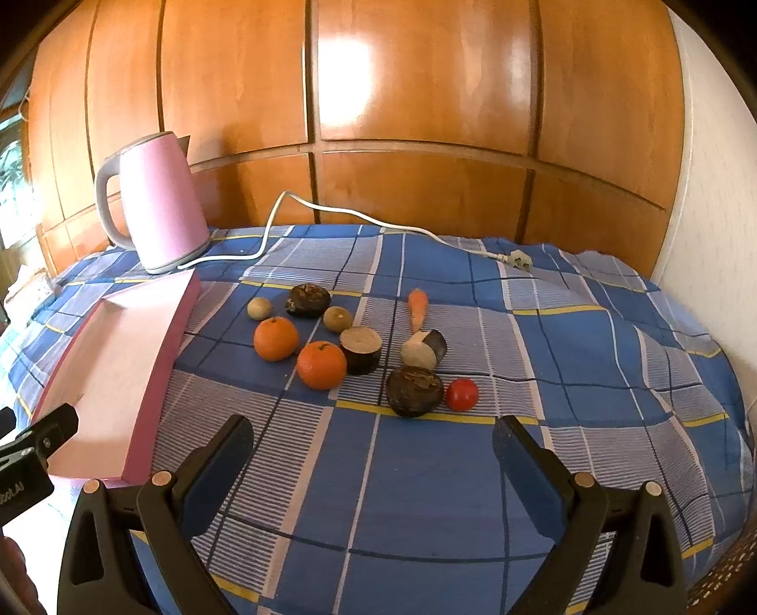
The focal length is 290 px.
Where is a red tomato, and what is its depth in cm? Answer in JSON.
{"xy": [461, 398], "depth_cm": 20.4}
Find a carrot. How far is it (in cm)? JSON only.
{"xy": [416, 300], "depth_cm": 31.0}
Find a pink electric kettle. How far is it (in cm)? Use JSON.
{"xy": [164, 216], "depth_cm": 36.1}
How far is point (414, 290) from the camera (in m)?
0.318
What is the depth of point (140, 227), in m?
0.352
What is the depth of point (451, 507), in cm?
15.3
